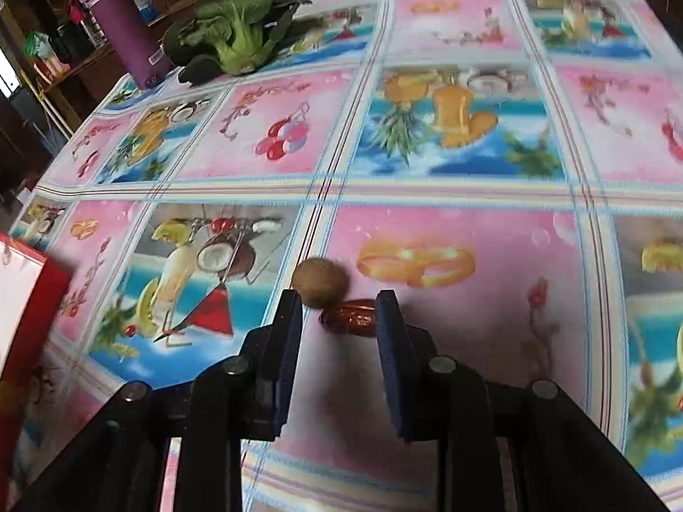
Input: width of the round brown fruit @ (321, 283)?
Output: about 0.024 m
Input: The round brown fruit @ (321, 283) — depth?
Output: about 0.142 m
